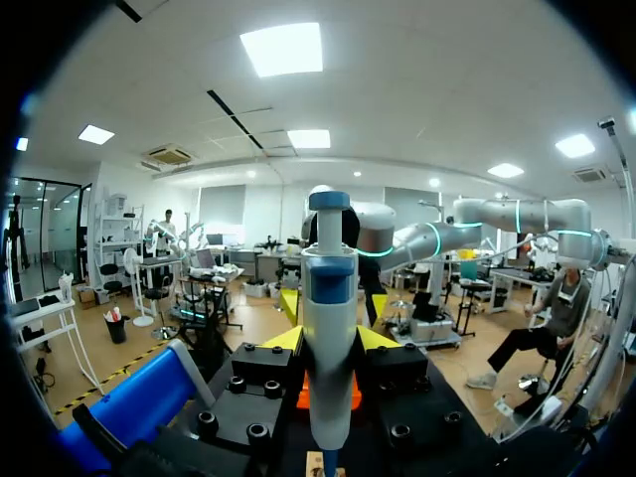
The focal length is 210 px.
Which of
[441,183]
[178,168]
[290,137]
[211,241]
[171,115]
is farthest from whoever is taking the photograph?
[211,241]

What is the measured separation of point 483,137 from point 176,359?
3.383 meters

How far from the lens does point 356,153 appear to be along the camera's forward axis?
345.3 cm

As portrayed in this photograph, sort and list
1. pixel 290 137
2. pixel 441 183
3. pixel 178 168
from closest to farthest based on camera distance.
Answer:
pixel 290 137, pixel 178 168, pixel 441 183

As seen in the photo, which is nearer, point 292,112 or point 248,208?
point 292,112

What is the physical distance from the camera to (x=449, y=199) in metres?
5.261

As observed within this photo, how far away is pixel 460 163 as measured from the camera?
3141 mm

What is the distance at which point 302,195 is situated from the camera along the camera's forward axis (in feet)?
17.387

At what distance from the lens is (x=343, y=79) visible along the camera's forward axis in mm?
1496

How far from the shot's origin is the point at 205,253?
1999 mm

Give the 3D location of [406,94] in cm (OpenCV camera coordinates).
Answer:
(79.5, -155.3, 160.3)

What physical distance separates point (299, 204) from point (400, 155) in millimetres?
2884

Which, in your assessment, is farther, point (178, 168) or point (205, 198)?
point (205, 198)

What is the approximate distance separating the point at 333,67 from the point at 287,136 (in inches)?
64.31

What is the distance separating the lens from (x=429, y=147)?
279.9cm

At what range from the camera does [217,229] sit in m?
5.439

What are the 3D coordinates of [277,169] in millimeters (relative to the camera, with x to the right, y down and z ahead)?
(-1059, -1668, 4139)

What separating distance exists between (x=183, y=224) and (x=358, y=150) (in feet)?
16.537

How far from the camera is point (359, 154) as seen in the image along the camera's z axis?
3482 millimetres

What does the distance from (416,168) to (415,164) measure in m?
0.080

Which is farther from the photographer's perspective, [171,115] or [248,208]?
[248,208]

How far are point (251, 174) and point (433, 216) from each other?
475.7 centimetres

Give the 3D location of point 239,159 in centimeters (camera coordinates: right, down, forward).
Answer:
(-171.1, -173.3, 358.7)
